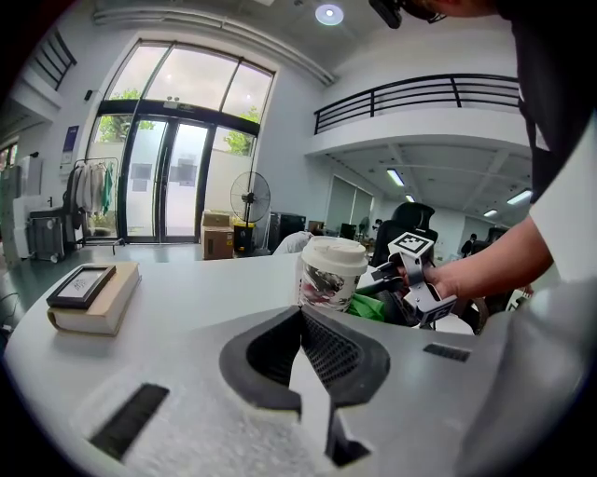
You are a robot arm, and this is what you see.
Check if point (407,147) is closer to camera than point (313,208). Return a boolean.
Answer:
true
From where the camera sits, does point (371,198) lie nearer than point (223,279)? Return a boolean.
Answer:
false
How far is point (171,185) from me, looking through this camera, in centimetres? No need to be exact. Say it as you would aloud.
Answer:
one hundred ninety-nine centimetres
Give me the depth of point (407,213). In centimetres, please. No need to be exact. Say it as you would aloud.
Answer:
seventy-six centimetres
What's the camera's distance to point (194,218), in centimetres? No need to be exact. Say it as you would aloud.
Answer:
two hundred forty-two centimetres
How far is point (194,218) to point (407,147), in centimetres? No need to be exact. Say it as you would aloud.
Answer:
four hundred forty-five centimetres
